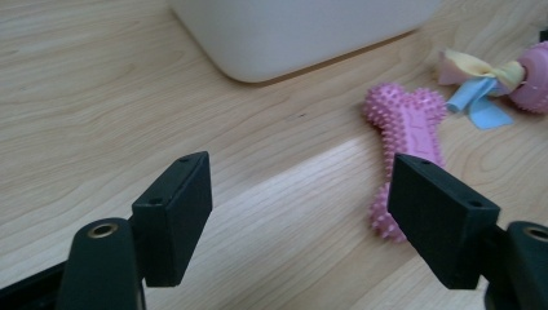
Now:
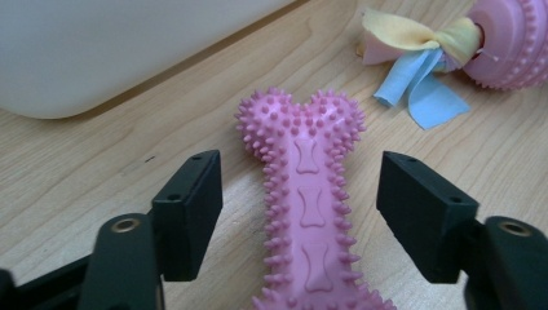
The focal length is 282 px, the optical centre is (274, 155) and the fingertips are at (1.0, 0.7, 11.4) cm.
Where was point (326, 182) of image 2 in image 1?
[428, 134]
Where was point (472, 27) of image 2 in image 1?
[519, 67]
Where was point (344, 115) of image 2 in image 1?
[436, 103]
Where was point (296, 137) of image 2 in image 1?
[408, 109]
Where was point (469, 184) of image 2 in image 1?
[510, 166]
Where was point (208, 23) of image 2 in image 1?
[346, 41]
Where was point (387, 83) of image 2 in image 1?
[456, 95]
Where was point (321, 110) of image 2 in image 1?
[422, 97]
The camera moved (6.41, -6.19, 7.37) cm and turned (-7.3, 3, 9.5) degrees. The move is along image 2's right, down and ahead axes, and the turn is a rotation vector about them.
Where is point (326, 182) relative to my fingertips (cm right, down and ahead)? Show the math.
Match in image 1: (428, 134)
Lens distortion: small
With the camera's turn undone = (428, 134) rotated by (7.3, -3, -9.5) degrees = (404, 74)
Shift in y = 74 - 182 = -108 px
Pixels from centre = 74 - 155 = -81 px
Depth = (focal length * move down - pixels from centre * move ahead) / shift = (282 * (-6.19) - (-81) * 7.37) / (-108) = (-1745.58 - (-596.97)) / (-108) = -1148.61 / (-108) = 10.6 cm
Right of the camera = (x - centre x) * depth / focal length = (326 - 274) * 10.6 / 282 = 2.0 cm
Down from the camera = (y - centre y) * depth / focal length = (182 - 155) * 10.6 / 282 = 1.0 cm
From the fingertips = (right, down, depth) - fingertips = (2.0, 1.0, 10.6) - (1.0, 0.7, 11.4) = (1.0, 0.3, -0.8) cm
Would the fingertips close on that exact spot? yes
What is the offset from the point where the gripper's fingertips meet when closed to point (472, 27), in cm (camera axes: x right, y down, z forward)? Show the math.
Match in image 1: (519, 67)
Lens distortion: small
With the camera's turn undone = (519, 67) rotated by (7.3, -3, -9.5) degrees = (487, -9)
Shift in y = -9 - 27 = -36 px
Pixels from centre = -9 - 155 = -164 px
Depth = (focal length * move down - pixels from centre * move ahead) / shift = (282 * (-6.19) - (-164) * 7.37) / (-36) = (-1745.58 - (-1208.68)) / (-36) = -536.9 / (-36) = 14.9 cm
Right of the camera ~ 10.6 cm
Down from the camera ~ -6.9 cm
From the fingertips = (right, down, depth) - fingertips = (10.6, -6.9, 14.9) - (1.0, 0.7, 11.4) = (9.6, -7.6, 3.5) cm
Would the fingertips close on that exact spot? no
